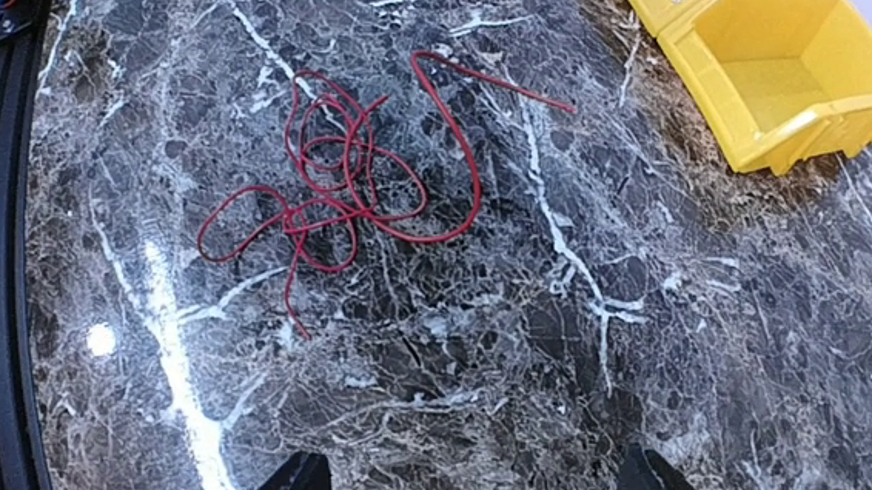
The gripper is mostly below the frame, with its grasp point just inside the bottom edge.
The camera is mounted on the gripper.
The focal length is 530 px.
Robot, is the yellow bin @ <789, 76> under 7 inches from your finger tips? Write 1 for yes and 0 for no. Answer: 0
